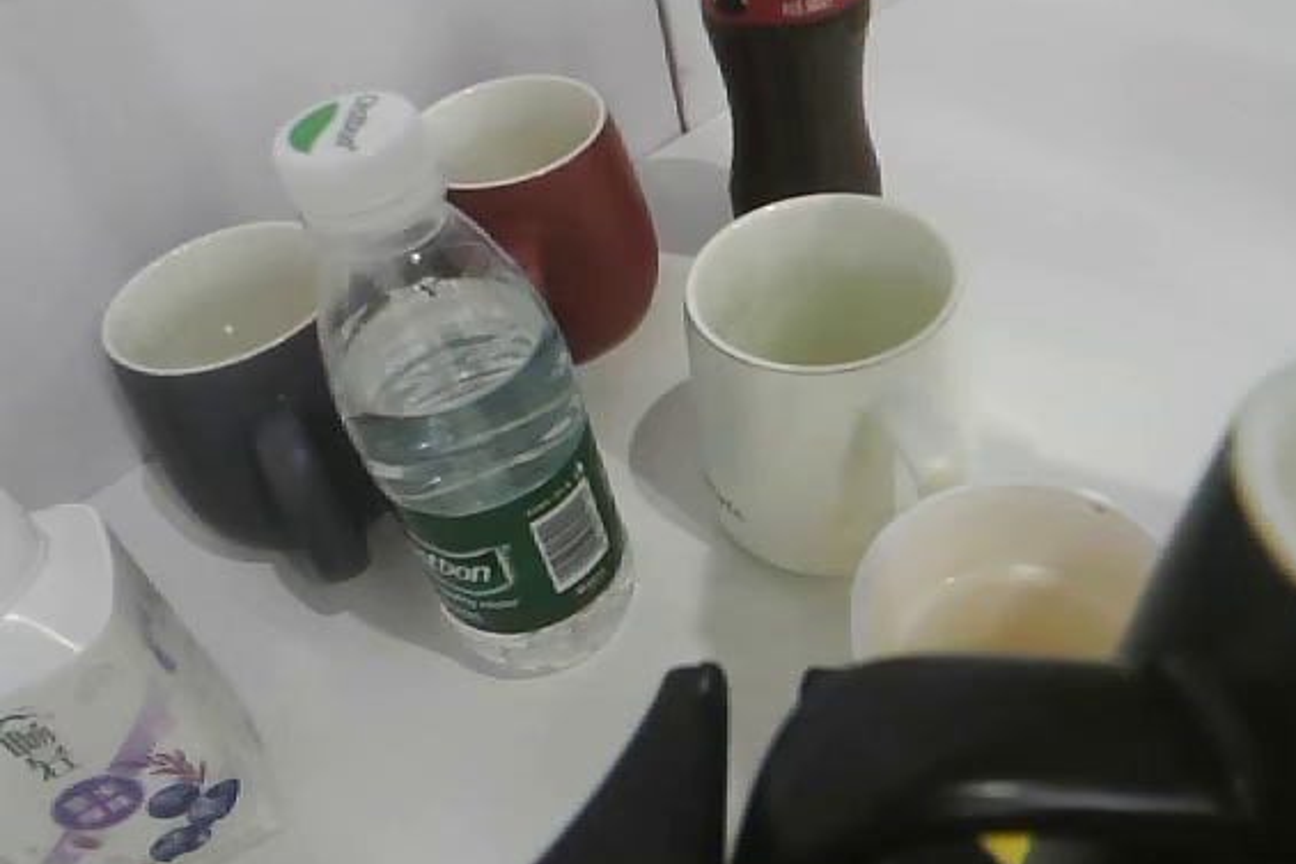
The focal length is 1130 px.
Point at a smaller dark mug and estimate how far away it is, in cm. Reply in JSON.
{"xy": [219, 372], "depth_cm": 33.3}
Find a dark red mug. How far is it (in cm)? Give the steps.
Position in the image: (540, 189)
Opposite edges: (492, 80), (623, 340)
Span in the image = sqrt((623 - 492)^2 + (340 - 80)^2) = 291 px
Actual span ≈ 11.1 cm
Depth = focal length * actual span / span in the image = 1130 * 11.1 / 291 = 43.1 cm
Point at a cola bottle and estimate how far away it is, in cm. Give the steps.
Position in the image: (787, 63)
Opposite edges: (724, 75), (862, 54)
Span in the image = sqrt((862 - 724)^2 + (75 - 54)^2) = 140 px
Actual span ≈ 5.0 cm
Depth = focal length * actual span / span in the image = 1130 * 5.0 / 140 = 40.4 cm
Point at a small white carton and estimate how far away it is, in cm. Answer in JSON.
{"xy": [92, 716], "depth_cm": 26.3}
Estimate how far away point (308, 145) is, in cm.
23.7
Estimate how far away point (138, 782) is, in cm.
28.0
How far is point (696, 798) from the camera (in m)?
0.089
